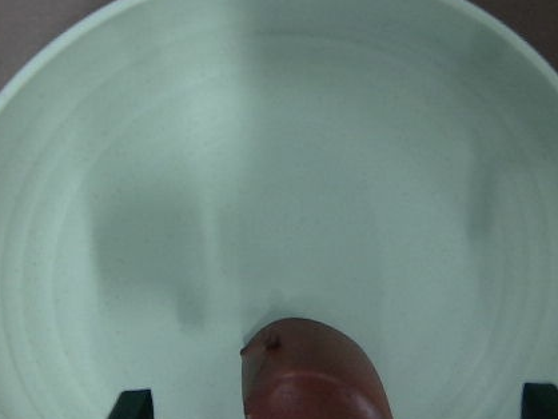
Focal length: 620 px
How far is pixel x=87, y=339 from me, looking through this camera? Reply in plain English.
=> In this image, the depth of pixel x=87, y=339 is roughly 0.193 m.
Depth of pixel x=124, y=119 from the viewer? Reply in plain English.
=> The camera depth at pixel x=124, y=119 is 0.173 m.
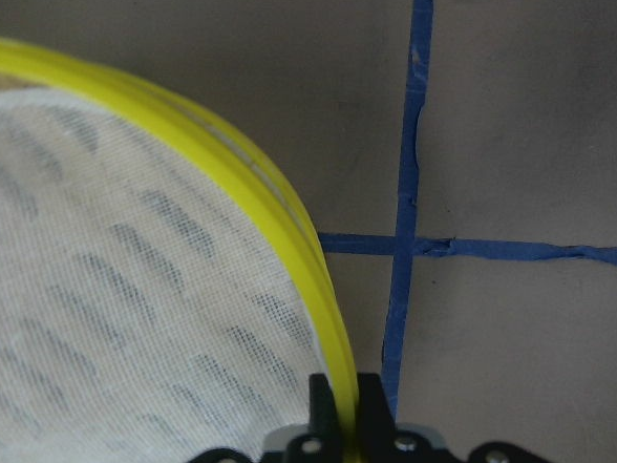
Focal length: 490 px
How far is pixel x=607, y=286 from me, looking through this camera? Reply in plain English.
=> In this image, the depth of pixel x=607, y=286 is roughly 0.256 m.
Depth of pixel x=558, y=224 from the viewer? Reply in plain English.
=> The camera depth at pixel x=558, y=224 is 0.249 m.
